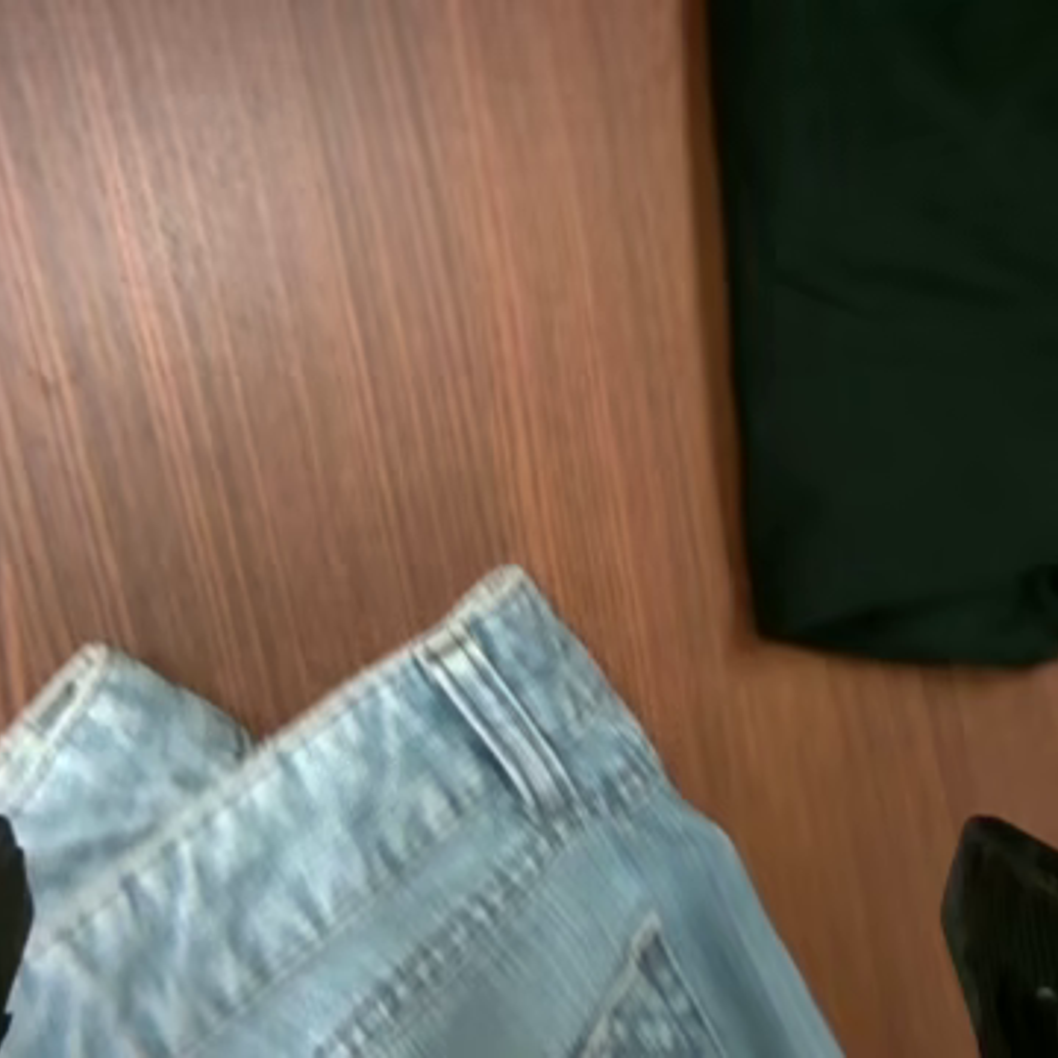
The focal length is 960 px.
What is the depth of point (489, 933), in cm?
21.7
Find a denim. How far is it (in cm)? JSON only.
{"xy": [430, 880], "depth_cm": 20.9}
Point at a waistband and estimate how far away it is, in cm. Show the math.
Position in the image: (477, 724)
Edges: (180, 972), (592, 663)
Size in the image = sqrt((592 - 180)^2 + (972 - 663)^2) = 515 px
Actual size ≈ 11.2 cm
Depth = focal length * actual size / size in the image = 960 * 11.2 / 515 = 20.9 cm
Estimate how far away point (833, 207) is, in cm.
26.9
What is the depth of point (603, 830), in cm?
22.8
